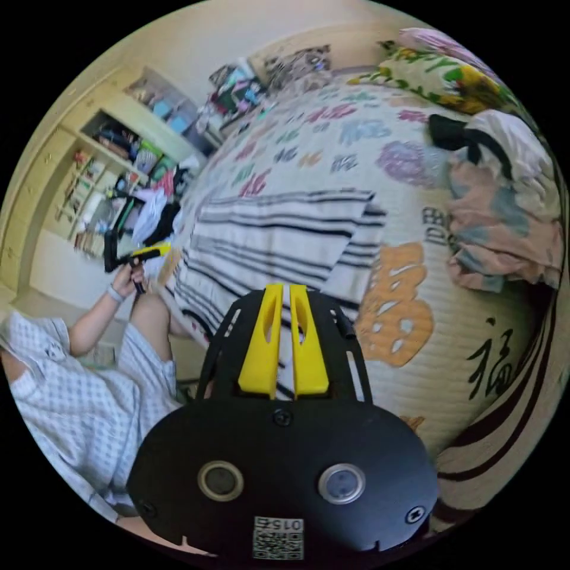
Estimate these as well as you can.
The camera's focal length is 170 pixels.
[INFO] camera depth of the spot at pixel (323, 225): 23.9 cm
[INFO] nearer of the spot at pixel (358, 180) and the spot at pixel (222, 265): The spot at pixel (358, 180)
[INFO] depth reading for the spot at pixel (165, 355): 39.2 cm
